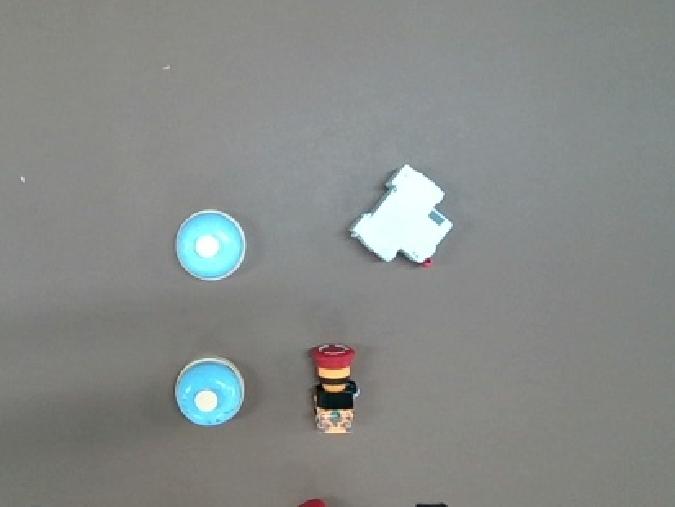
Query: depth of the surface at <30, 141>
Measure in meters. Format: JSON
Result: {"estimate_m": 0.558}
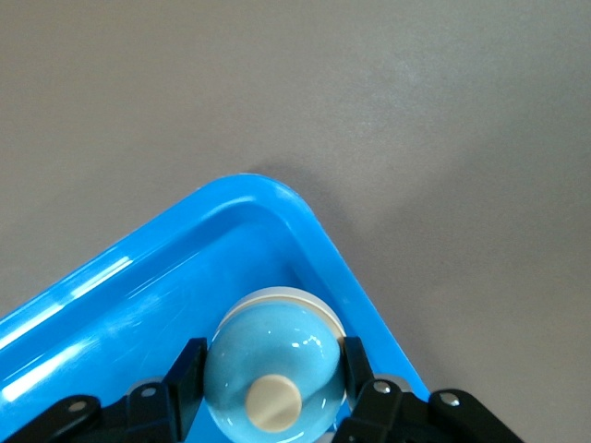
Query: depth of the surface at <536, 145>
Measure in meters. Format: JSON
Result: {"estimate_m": 0.205}
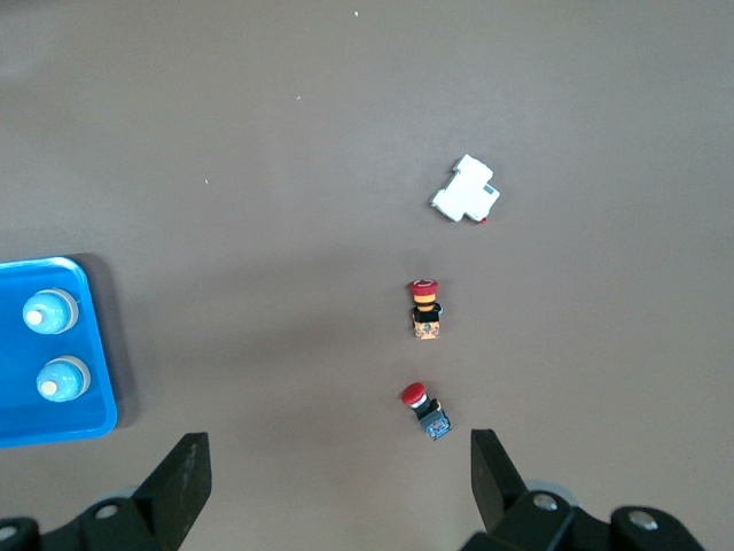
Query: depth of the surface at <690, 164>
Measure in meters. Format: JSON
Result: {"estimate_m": 0.594}
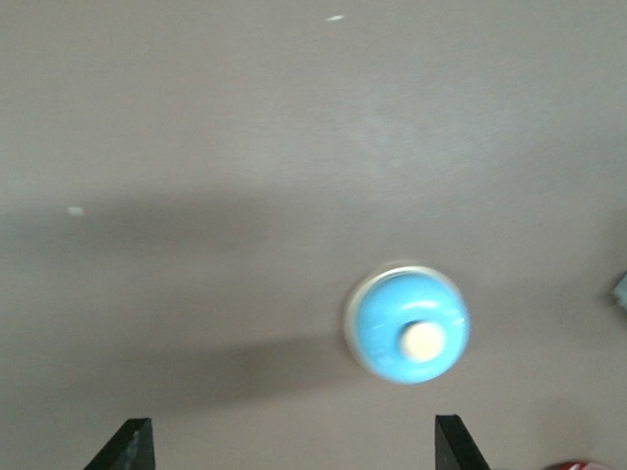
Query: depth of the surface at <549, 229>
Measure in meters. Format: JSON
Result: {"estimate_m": 0.270}
